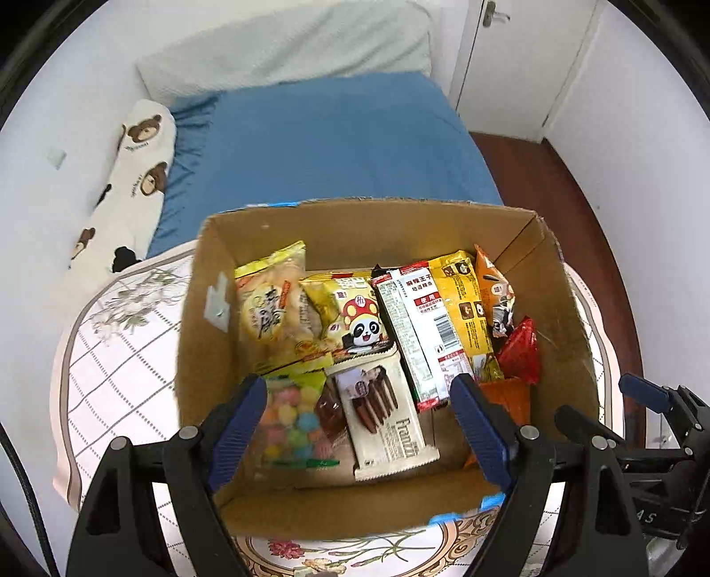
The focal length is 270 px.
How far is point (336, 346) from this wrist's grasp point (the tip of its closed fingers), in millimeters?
111

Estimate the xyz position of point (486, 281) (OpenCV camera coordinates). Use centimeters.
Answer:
(14.3, -2.0, 27.7)

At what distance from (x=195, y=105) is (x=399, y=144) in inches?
41.06

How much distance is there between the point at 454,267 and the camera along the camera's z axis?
0.949ft

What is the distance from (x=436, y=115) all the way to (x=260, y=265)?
3.462 feet

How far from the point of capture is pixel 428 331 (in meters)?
0.251

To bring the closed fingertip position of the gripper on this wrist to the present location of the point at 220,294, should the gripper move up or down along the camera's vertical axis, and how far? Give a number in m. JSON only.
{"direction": "up", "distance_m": 0.040}

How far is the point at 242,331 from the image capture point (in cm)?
24.7

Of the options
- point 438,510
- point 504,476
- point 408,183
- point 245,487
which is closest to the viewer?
point 504,476

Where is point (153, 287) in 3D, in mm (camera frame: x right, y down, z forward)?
(-286, -17, 305)

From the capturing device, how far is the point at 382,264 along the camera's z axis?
30.4 centimetres

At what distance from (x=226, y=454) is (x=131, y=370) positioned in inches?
11.04

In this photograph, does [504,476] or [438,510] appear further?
[438,510]

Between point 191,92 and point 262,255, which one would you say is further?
point 191,92

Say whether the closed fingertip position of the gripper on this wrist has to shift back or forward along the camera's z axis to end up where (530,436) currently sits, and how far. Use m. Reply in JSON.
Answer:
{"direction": "back", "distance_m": 0.063}

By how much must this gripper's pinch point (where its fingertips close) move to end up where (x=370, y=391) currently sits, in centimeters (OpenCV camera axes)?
(1.3, 4.8, 10.9)

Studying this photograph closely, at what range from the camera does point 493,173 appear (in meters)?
1.410

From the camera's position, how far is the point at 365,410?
9.22 inches

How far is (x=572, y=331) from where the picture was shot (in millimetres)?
208

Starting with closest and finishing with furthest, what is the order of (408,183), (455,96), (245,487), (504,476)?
(504,476)
(245,487)
(408,183)
(455,96)

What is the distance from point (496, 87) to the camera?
117.3 cm

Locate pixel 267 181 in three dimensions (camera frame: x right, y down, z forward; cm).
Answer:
(-28.5, -37.7, 78.2)

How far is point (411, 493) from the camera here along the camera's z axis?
0.189 metres

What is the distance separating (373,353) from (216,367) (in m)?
0.148

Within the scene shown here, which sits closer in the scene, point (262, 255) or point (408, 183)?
point (262, 255)

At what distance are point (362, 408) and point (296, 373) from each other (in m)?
0.067

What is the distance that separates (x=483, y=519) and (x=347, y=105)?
4.205ft
